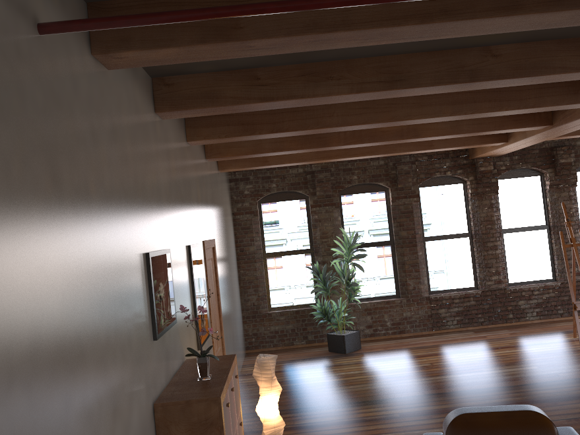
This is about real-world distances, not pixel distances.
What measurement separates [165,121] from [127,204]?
1.60 meters

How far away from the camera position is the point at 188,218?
550 centimetres

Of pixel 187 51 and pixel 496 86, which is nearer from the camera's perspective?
pixel 187 51

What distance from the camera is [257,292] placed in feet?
34.9

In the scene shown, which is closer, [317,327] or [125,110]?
[125,110]

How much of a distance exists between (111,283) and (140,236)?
0.70 metres

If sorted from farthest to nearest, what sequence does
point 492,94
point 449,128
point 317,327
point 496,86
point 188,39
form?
point 317,327 > point 449,128 > point 492,94 > point 496,86 > point 188,39

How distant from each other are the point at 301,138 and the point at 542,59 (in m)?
3.41

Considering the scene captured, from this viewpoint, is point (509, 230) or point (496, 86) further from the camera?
point (509, 230)

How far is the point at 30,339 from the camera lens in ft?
6.37

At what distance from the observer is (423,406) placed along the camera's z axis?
21.9 feet

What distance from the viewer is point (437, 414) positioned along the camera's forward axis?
251 inches

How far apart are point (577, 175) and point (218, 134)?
7.72 m

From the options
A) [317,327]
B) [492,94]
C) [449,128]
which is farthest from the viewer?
[317,327]

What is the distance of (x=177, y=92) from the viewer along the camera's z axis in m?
4.37

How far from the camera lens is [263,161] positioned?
8.77 metres

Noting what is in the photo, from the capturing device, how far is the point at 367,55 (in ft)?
14.3

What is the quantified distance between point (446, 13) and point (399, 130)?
445 centimetres

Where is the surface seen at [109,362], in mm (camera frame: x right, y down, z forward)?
(-845, 678, 2749)

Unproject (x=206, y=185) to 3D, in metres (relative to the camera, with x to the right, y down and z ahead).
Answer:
(-1.02, -0.40, 7.19)

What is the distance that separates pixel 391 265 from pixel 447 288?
3.68ft

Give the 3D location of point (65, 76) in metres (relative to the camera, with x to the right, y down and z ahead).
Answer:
(-0.97, -0.61, 2.51)

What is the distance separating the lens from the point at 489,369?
794cm
